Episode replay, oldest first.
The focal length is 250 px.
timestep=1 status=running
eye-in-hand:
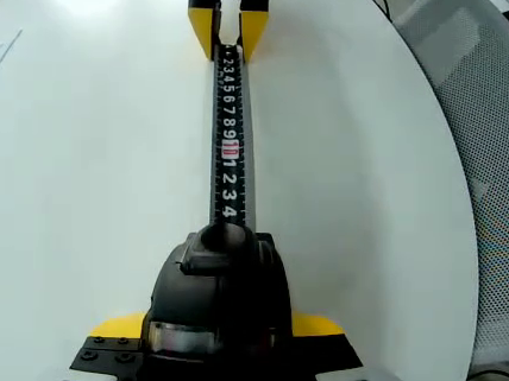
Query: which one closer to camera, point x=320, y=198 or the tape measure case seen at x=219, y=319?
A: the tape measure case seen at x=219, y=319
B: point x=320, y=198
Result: A
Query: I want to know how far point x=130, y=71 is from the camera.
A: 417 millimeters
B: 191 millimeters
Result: B
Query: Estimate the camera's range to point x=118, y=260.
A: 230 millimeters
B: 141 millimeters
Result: B
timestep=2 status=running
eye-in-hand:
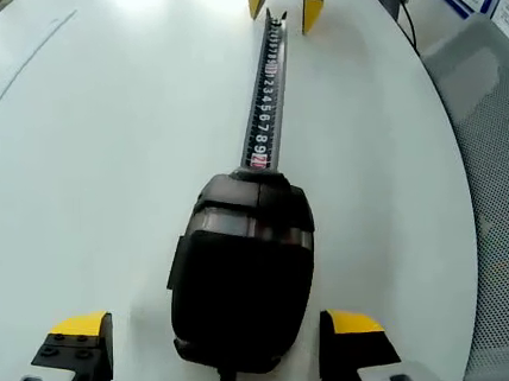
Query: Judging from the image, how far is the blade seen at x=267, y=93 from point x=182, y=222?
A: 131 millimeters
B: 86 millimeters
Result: A
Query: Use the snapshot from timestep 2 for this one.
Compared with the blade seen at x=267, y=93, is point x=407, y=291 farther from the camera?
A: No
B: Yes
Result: A
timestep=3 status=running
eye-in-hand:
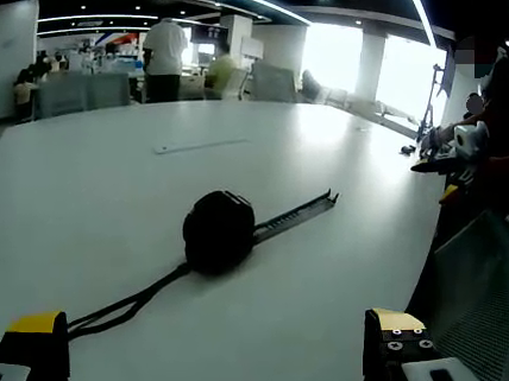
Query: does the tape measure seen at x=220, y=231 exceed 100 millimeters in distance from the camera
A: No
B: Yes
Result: B
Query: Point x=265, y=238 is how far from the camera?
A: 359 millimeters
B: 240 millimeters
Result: A
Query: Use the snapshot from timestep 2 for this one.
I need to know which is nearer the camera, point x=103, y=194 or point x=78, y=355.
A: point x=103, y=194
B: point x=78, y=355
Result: B
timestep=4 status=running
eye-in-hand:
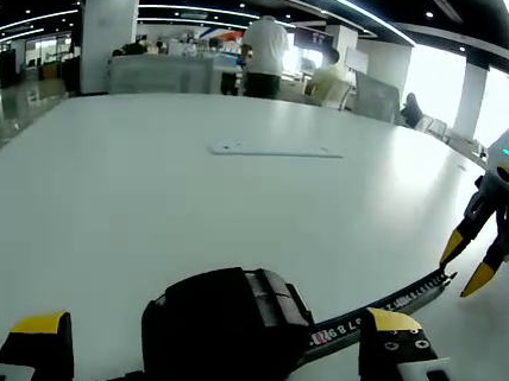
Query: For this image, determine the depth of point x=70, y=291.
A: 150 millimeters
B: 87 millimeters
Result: A
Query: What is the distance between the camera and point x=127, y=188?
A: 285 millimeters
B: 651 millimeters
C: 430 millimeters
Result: A
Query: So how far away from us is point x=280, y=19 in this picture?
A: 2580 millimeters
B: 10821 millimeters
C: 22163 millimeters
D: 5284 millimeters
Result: D
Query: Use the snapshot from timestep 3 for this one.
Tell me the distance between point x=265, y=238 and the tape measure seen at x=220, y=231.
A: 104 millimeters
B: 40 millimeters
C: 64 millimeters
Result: A
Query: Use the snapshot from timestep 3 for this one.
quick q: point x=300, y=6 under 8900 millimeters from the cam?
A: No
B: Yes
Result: B
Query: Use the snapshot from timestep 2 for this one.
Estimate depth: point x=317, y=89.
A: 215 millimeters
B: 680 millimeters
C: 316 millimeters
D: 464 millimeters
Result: A
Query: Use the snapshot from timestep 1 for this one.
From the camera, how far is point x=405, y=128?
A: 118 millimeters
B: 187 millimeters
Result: B
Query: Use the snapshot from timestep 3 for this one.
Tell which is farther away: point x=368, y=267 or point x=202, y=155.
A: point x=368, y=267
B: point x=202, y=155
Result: B
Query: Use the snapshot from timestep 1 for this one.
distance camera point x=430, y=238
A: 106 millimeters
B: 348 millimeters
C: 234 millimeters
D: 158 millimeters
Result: D
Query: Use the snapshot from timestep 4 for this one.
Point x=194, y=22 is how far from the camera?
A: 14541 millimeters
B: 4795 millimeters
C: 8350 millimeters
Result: B
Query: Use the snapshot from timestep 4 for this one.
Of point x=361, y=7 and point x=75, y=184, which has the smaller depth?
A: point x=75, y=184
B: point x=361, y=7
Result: A
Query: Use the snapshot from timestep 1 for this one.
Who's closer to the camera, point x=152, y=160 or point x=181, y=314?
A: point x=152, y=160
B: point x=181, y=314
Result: B
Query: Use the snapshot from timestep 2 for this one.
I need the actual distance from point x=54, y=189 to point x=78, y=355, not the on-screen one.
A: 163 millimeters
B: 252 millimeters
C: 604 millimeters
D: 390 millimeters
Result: A
